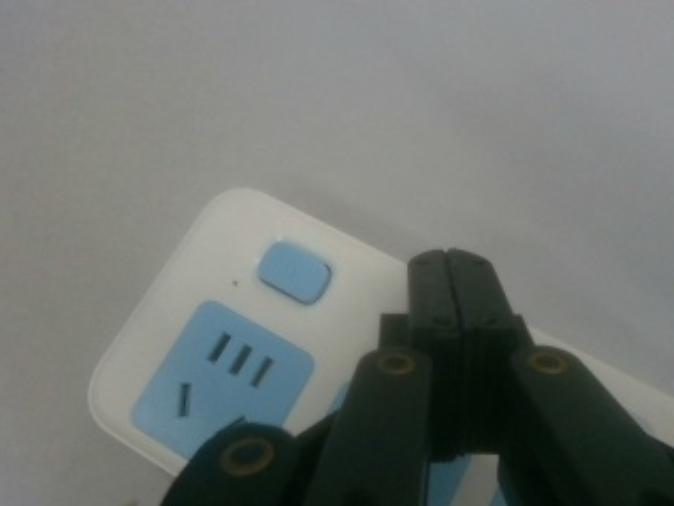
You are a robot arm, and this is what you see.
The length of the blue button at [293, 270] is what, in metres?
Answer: 0.019 metres
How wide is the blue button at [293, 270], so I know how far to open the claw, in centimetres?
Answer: 1.2 centimetres
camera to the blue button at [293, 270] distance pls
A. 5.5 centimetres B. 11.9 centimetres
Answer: B.
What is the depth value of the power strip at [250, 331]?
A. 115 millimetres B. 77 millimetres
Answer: A.
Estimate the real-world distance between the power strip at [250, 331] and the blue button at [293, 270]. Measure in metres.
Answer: 0.019 metres
